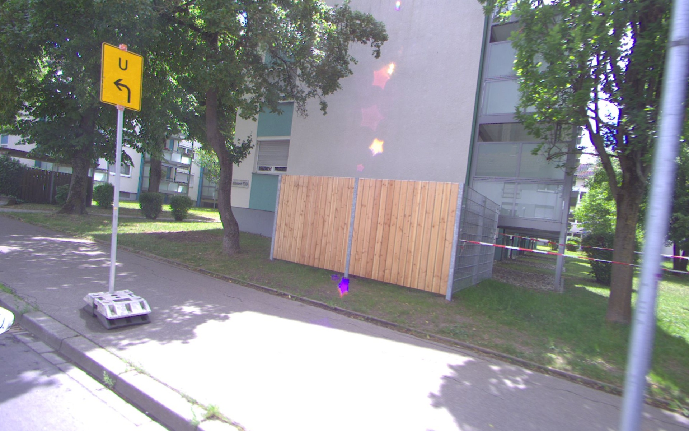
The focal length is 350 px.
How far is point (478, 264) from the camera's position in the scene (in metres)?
7.53

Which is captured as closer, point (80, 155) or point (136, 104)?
point (136, 104)

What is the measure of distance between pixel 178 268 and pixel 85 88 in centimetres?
492

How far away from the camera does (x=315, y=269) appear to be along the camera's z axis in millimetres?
7523

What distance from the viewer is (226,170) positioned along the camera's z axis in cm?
847

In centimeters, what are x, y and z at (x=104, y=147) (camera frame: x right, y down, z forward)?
(-907, -282, 1333)

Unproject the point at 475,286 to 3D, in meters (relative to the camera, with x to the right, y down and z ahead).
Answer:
(2.70, 1.23, 7.36)

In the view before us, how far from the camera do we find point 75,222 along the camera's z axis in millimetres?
12153

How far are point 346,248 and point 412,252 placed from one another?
4.64ft

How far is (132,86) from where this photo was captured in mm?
4108

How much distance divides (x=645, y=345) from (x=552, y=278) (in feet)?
24.1

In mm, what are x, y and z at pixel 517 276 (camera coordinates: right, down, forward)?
(5168, 1498, 10669)

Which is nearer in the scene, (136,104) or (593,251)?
(136,104)

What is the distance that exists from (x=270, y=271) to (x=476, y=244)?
13.7ft

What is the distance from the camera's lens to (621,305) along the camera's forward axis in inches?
221

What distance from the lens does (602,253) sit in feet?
39.1

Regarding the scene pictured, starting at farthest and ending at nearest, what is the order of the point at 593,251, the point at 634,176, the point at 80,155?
1. the point at 80,155
2. the point at 593,251
3. the point at 634,176

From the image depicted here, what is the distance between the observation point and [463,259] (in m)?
6.34

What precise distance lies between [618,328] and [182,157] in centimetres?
3487

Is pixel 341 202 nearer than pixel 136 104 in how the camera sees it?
No

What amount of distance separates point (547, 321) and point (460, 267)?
1511mm

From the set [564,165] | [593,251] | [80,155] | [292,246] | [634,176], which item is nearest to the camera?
[634,176]

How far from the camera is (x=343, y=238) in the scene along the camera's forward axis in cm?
722
